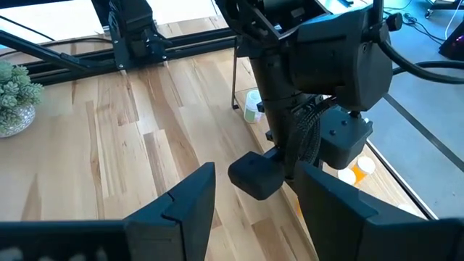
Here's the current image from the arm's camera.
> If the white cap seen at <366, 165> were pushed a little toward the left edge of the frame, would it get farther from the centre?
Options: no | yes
no
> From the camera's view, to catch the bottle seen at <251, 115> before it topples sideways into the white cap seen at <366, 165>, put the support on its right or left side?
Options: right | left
right
